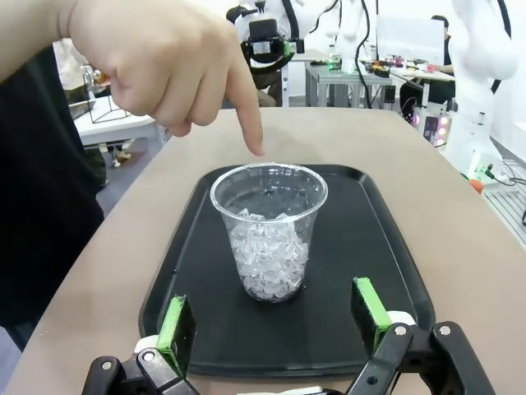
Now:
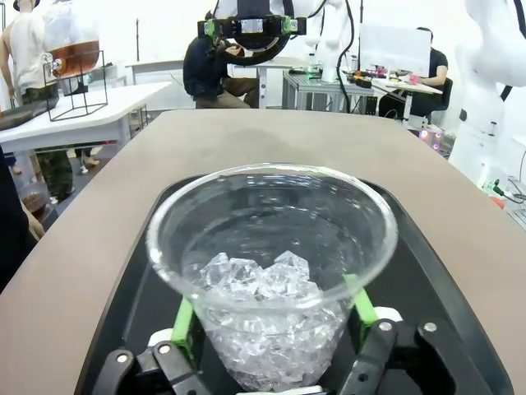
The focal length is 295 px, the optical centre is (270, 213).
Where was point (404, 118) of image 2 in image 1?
[423, 105]
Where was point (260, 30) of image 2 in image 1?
[268, 51]
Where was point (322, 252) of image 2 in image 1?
[292, 209]
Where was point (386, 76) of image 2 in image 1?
[403, 66]
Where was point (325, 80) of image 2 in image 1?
[345, 71]
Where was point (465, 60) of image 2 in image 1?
[457, 56]
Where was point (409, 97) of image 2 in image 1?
[427, 85]
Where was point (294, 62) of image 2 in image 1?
[315, 55]
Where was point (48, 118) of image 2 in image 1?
[91, 121]
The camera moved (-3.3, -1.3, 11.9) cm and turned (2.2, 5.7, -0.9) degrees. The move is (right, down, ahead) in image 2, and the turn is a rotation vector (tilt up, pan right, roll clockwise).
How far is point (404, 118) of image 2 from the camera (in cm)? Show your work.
Match in image 1: (423, 105)
Lens distortion: too large to triangulate
Depth ≈ 224.3 cm
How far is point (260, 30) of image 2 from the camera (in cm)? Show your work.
Match in image 1: (268, 51)
Lens distortion: too large to triangulate
Depth ≈ 36.0 cm
